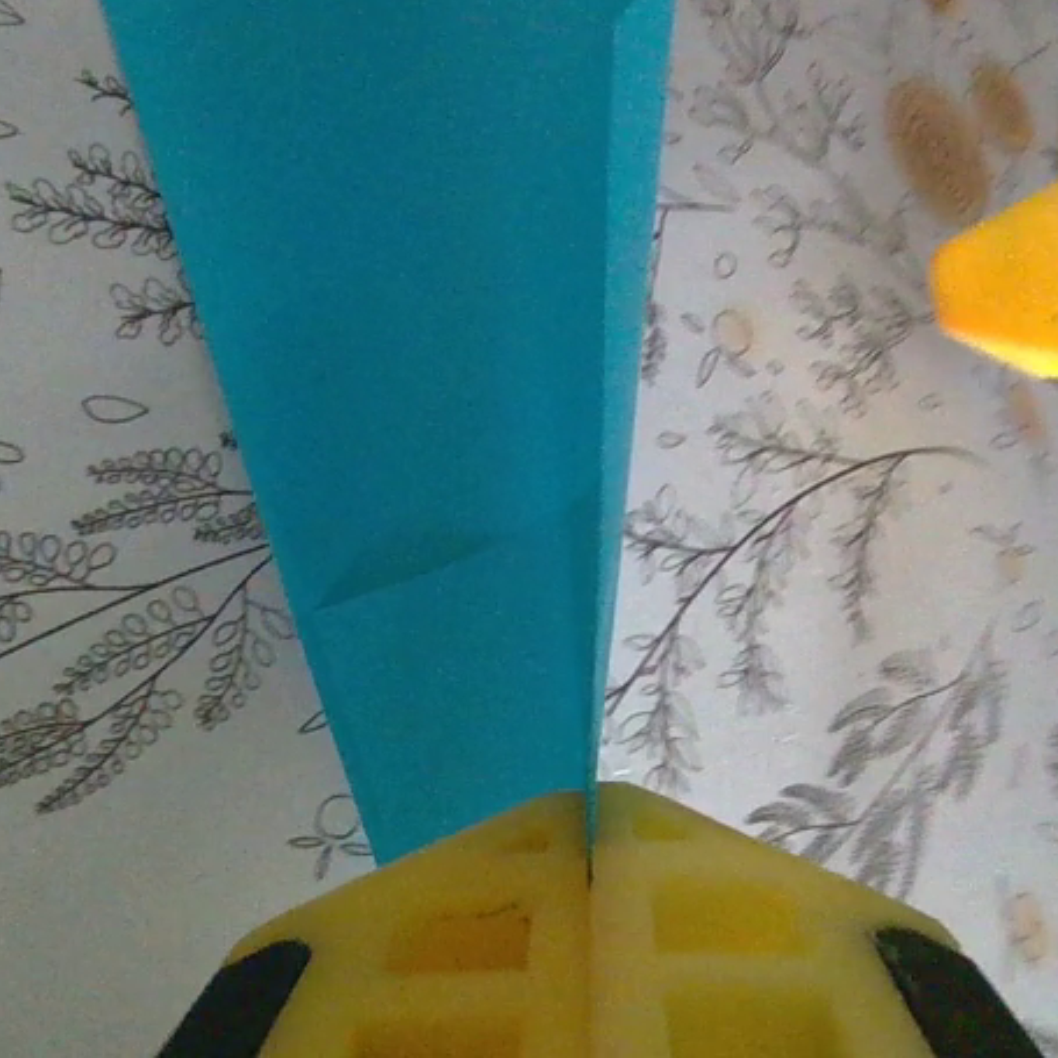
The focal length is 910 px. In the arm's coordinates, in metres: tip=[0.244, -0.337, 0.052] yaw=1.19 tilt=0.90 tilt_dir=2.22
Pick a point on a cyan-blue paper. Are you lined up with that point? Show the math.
Cyan-blue paper: at (405, 133)
Going straight down, the gripper lands at: (447, 818)
Offset right in the picture ≈ -0.016 m
Offset up in the picture ≈ 0.095 m
Picture right, in the arm's axes = (cos(yaw), sin(yaw)) = (cos(1.19), sin(1.19)) = (0.372, 0.928)
Picture up, in the arm's axes = (-sin(yaw), cos(yaw)) = (-0.928, 0.372)
Move = offset right × picture right + offset up × picture up = -0.016 × (0.372, 0.928) + 0.095 × (-0.928, 0.372) = (-0.094, 0.020) m
Target = tip + move = (0.244, -0.337) + (-0.094, 0.020) = (0.150, -0.317) m
Distance to move = √((-0.094)² + 0.020²) = 0.096 m
Lined up (within 0.02 m)? 0.096 ≥ 0.02, so no
